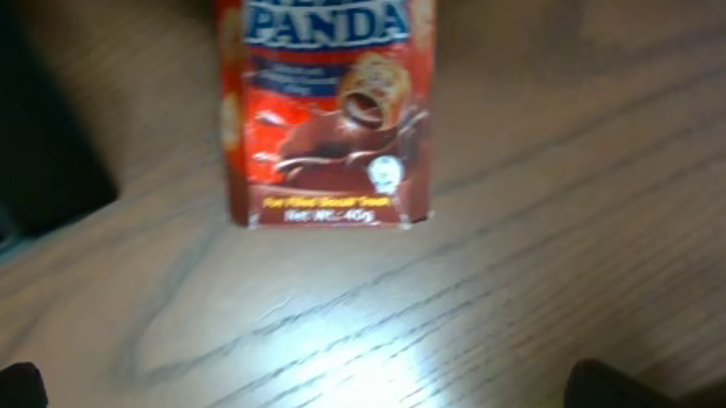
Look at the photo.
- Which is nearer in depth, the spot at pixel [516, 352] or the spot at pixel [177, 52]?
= spot at pixel [177, 52]
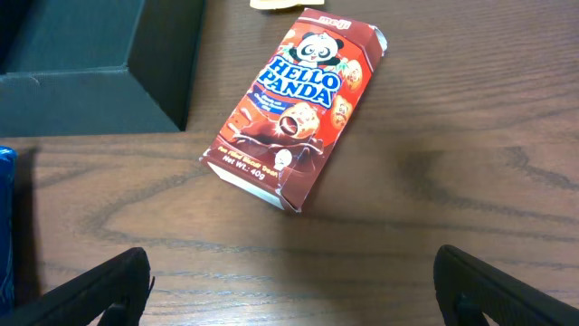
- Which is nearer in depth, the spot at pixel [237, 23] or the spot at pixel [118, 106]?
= spot at pixel [118, 106]
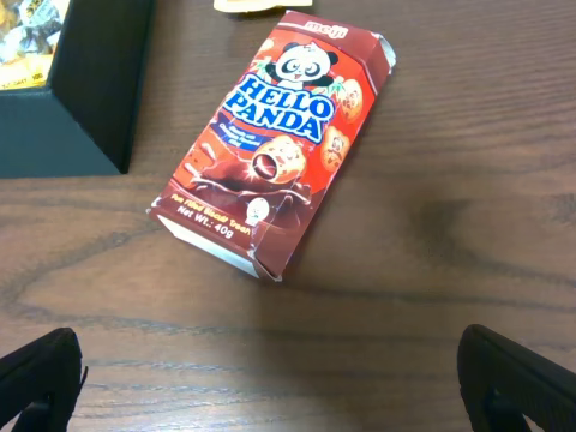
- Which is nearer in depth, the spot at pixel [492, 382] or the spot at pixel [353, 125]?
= spot at pixel [492, 382]
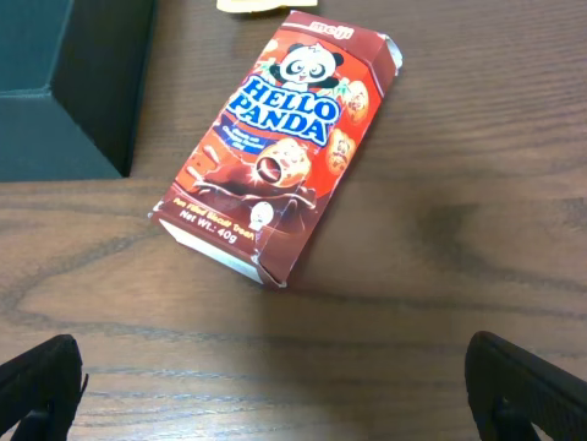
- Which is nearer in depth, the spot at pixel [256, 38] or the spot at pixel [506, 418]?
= spot at pixel [506, 418]
